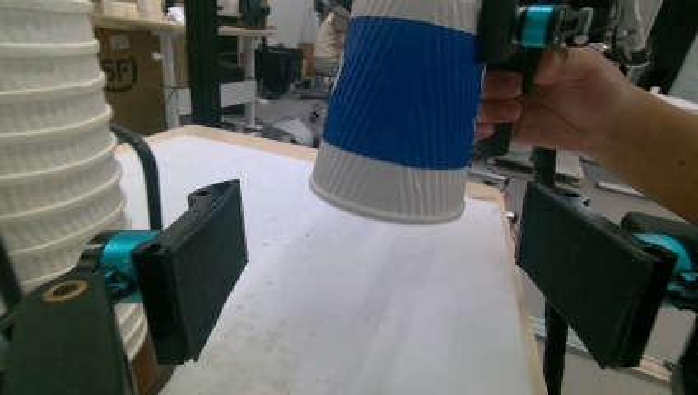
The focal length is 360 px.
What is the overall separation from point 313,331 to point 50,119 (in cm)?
18.6

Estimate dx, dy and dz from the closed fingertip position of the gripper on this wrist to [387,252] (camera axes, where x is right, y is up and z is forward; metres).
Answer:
(0.027, -0.045, 0.226)

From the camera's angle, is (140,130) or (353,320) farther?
(140,130)

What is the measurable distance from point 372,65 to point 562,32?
7.4 cm

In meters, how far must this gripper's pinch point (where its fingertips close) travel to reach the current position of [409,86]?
0.06

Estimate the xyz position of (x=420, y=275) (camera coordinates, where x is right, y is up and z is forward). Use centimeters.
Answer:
(6.3, -6.9, 31.4)

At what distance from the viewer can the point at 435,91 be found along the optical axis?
13.5 centimetres

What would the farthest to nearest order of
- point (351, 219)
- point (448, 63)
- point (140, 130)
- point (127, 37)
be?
point (140, 130) → point (127, 37) → point (351, 219) → point (448, 63)

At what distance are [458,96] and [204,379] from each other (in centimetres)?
19.9

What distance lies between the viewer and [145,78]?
88.98 inches

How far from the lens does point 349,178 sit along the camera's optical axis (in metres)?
0.15

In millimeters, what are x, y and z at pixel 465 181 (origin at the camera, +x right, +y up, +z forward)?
(51, 7, 158)

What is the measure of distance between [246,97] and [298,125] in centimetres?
79.9

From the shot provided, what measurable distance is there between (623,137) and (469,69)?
176 mm

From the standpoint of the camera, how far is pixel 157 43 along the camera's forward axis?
224.2cm

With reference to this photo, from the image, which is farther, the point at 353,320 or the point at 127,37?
the point at 127,37

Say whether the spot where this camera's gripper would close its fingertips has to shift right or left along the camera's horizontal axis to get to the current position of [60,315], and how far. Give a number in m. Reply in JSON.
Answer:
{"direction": "left", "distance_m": 0.049}

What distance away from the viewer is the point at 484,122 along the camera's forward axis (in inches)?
9.27

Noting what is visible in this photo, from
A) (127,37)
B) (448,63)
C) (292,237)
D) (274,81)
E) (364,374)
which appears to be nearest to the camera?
(448,63)

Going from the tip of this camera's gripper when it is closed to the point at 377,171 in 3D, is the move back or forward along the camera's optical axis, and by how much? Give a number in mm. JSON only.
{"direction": "forward", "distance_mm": 30}

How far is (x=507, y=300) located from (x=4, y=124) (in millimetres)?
324

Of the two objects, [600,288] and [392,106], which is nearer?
[600,288]

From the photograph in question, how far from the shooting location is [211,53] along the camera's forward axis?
124.9cm

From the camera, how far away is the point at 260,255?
1.022 ft

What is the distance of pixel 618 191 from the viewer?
2.52m

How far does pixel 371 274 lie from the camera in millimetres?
307

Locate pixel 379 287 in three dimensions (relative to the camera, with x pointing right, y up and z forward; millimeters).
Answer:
(25, -74, 293)
